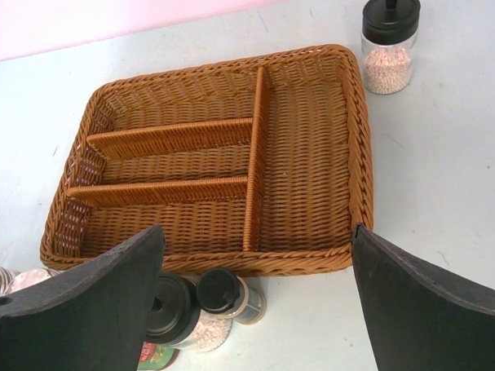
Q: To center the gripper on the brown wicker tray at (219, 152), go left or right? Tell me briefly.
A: Left!
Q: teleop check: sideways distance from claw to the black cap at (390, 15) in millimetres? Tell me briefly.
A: Around 148 millimeters to the right.
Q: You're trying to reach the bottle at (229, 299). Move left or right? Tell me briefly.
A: The answer is left.
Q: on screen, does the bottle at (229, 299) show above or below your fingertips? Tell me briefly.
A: The bottle at (229, 299) appears below the fingertips in the picture.
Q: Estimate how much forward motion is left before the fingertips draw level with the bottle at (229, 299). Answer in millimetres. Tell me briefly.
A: Around 39 millimeters forward.
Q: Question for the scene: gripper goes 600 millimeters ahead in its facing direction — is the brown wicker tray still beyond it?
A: nope
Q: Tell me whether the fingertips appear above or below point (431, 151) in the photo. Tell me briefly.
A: In the photo, the fingertips are below point (431, 151).
